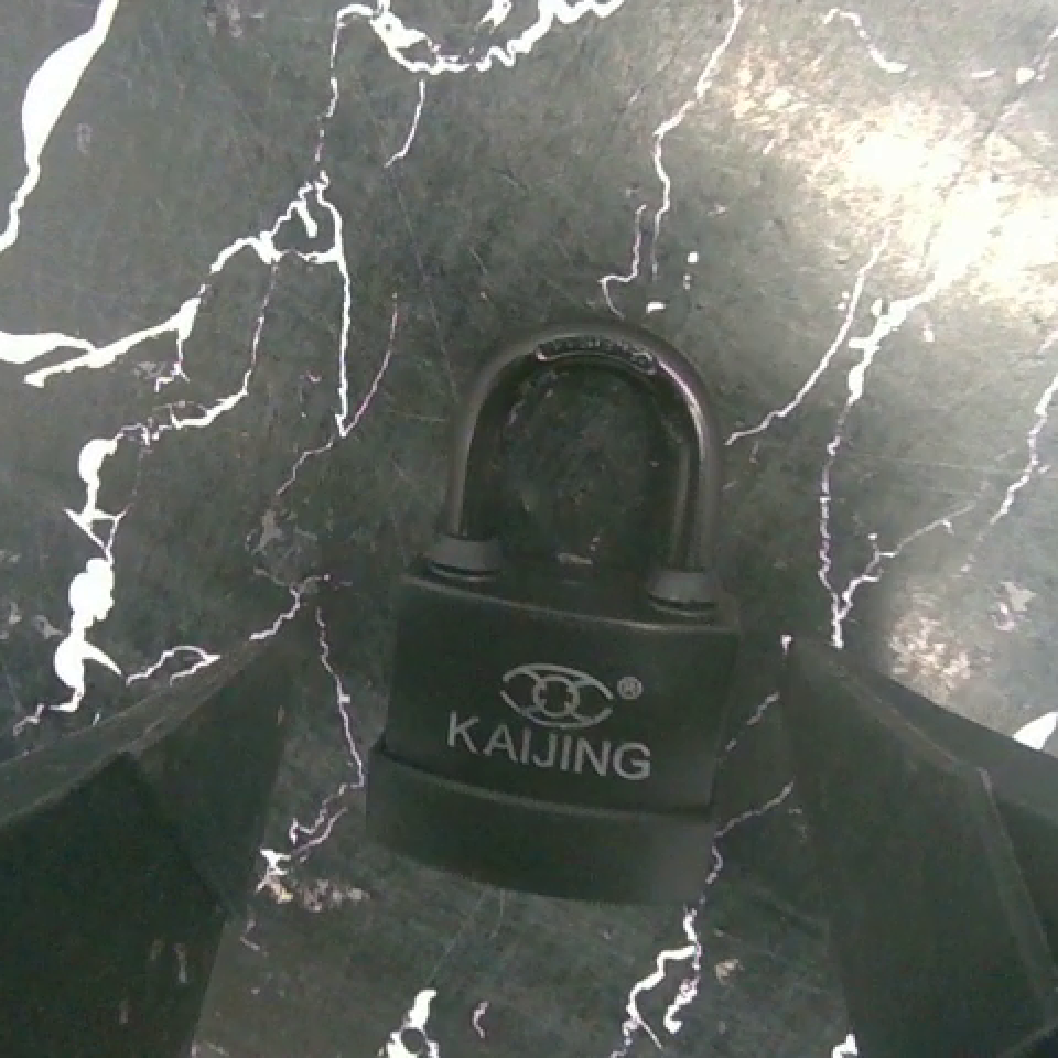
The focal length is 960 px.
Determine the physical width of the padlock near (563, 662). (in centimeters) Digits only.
5.2

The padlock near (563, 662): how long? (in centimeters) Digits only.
8.7

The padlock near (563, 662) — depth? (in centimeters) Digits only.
14.1

